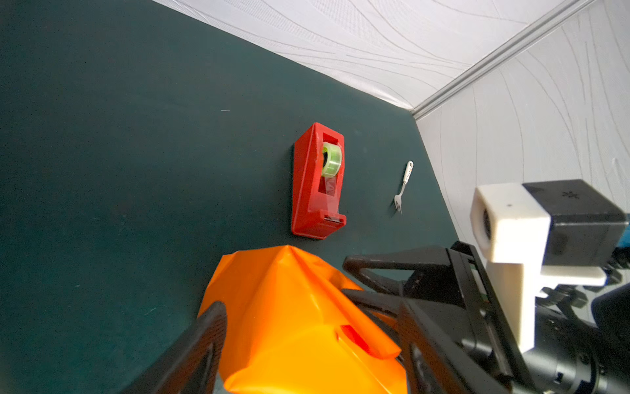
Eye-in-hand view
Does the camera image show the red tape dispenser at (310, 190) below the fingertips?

no

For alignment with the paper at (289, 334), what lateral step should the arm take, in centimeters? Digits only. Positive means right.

-1.2

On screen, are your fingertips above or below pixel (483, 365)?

above

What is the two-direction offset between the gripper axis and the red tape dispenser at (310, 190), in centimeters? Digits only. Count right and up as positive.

0.2, -4.9

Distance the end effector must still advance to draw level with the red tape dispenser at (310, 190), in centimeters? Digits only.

21.1

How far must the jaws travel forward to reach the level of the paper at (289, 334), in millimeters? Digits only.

21

